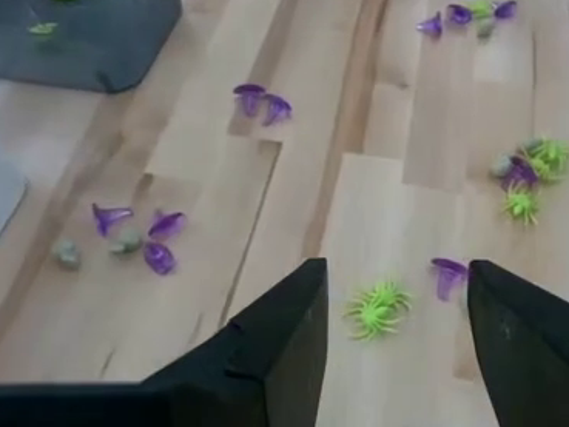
Hit the green spider from its right side, as seen in the image: would it move toward the picture's middle? Answer in JSON.
Answer: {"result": "yes"}
To close up the packing gap between the gripper and the purple trinket, which direction should the purple trinket be pushed, as seen from the camera, right or left? Answer in JSON.
Answer: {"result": "left"}
